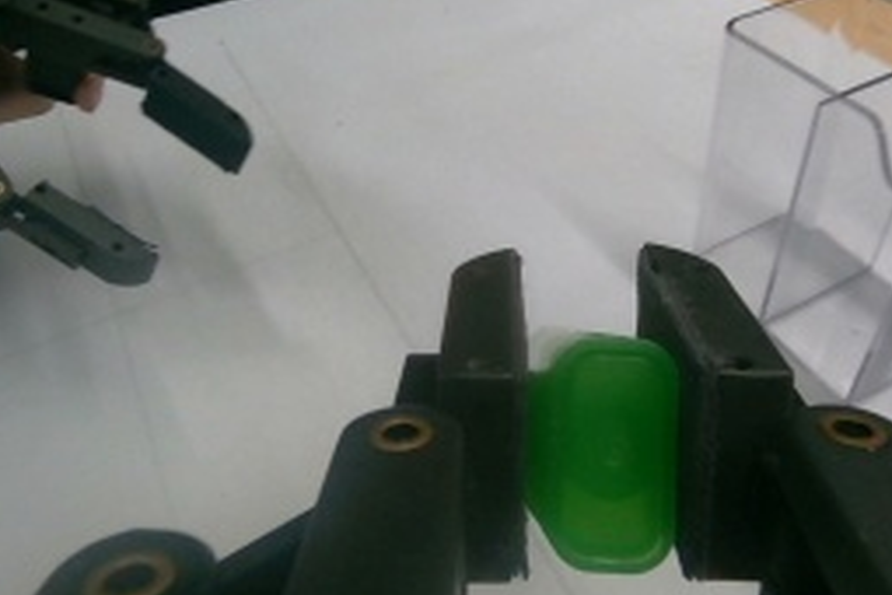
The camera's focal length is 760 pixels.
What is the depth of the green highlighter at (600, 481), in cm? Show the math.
True size ≈ 2.5 cm
Edge pixels: (597, 568), (606, 337)
Size in pixels = sqrt((606 - 597)^2 + (568 - 337)^2) = 231 px
Distance from the camera = focal length * true size / size in pixels = 760 * 2.5 / 231 = 8.2 cm
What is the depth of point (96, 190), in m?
0.350
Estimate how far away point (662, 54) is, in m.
0.417
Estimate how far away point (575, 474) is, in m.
0.083
